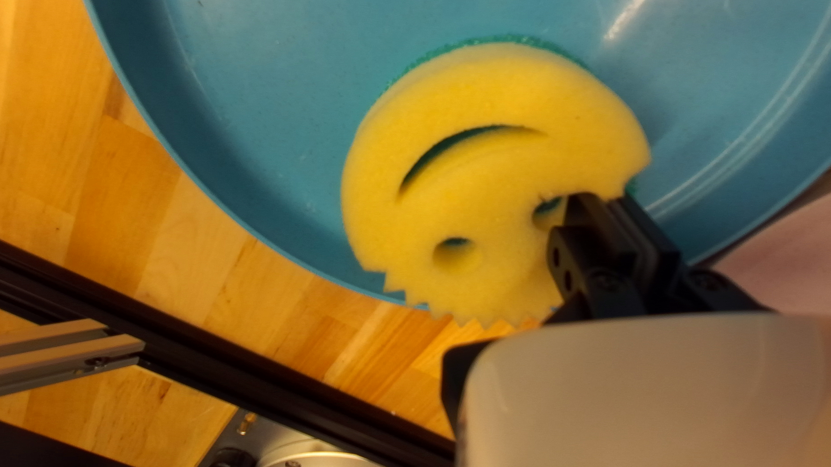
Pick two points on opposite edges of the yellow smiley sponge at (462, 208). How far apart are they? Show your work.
Real size: about 9.6 cm
Edge pixels: (406, 299), (559, 54)
Size in the image = sqrt((559 - 406)^2 + (299 - 54)^2) = 289 px
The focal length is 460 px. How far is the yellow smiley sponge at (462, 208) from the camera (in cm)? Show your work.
Distance = focal length * real size / size in the image = 460 * 9.6 / 289 = 15.3 cm
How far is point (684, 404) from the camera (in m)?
0.065
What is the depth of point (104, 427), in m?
0.295
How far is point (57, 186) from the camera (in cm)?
20.1
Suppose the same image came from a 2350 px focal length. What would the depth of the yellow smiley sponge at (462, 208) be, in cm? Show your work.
Distance = focal length * real size / size in the image = 2350 * 9.6 / 289 = 78.1 cm
